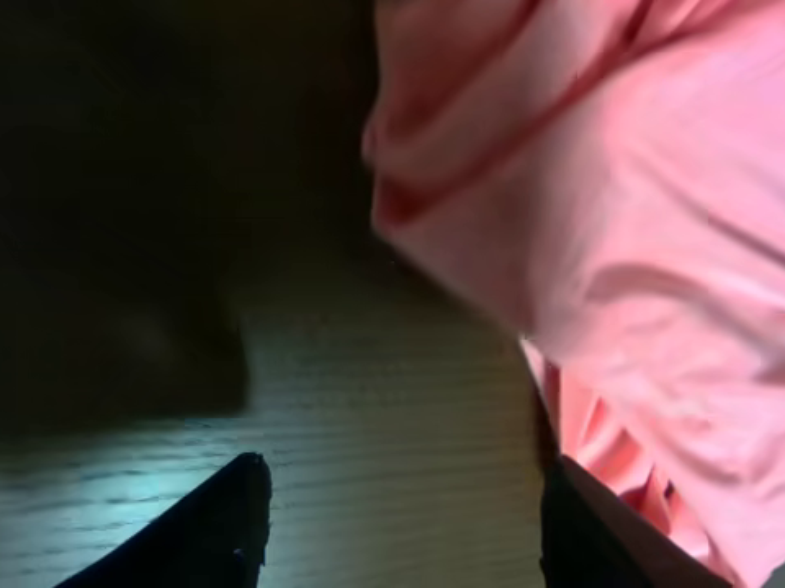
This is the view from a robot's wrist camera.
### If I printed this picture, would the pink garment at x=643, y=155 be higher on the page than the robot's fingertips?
Yes.

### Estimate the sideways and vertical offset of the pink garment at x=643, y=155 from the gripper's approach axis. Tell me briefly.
Move 0.06 m right and 0.04 m up.

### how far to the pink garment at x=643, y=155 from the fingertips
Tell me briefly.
I'd put it at 0.10 m.

